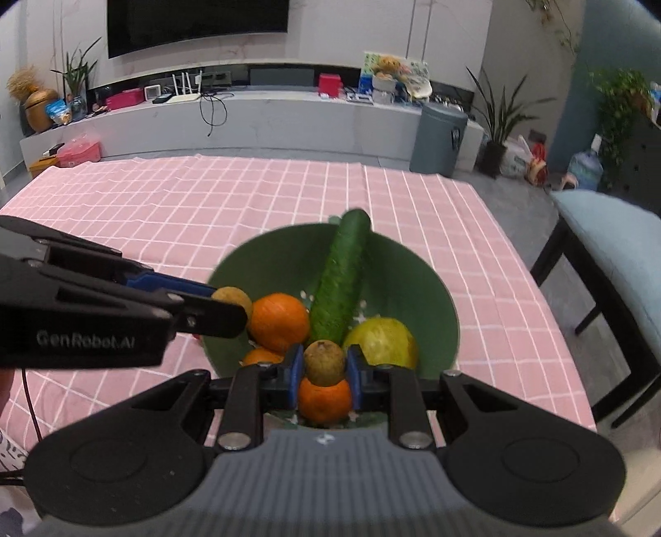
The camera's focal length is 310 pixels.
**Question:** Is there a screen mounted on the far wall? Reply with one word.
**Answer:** Yes

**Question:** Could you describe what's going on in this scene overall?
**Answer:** A black gripper is reaching over a bowl of produce on a table covered with a pink checked cloth, holding a small round brownish item between its jaws. Behind the table is a living area with a screen on the wall, a long pale ledge holding assorted items, and some potted plants.

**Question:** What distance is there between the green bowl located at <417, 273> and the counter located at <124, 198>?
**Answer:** 51.1 cm

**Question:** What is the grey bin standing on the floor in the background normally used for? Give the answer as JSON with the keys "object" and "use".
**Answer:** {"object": "grey bin", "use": "holding trash"}

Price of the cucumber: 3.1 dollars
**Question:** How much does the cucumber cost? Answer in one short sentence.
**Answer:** The cucumber costs 3.1 dollars.

